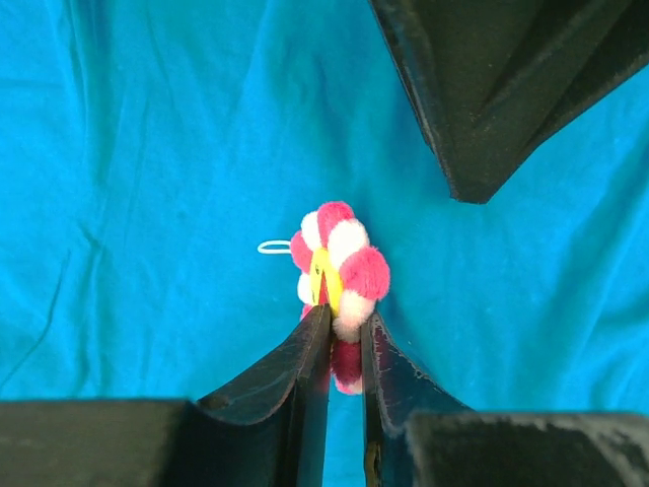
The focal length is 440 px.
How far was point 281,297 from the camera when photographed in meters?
0.20

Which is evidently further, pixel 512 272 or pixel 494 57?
pixel 512 272

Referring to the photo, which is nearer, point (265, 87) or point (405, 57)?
point (405, 57)

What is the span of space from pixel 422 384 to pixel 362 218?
0.12 meters

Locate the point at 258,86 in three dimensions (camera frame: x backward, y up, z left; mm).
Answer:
(-187, 66, 27)

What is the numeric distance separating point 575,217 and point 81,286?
0.735ft

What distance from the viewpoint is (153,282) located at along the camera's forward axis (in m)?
0.20

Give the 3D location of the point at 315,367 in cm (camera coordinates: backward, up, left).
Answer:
(-10.0, -2.8, 0.2)

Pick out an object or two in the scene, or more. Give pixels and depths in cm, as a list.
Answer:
- brooch (340,266): 13.8 cm
- teal garment (96,152): 19.7 cm

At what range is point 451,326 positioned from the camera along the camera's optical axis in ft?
0.65

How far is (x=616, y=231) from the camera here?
186mm

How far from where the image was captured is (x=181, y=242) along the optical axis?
200mm

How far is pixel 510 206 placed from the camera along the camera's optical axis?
0.19 metres

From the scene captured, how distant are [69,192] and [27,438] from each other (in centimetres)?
19.1

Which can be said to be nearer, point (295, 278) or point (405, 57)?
point (405, 57)

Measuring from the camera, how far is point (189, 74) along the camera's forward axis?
189mm

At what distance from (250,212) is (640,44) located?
0.15 meters

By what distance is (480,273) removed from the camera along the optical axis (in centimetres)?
19.4
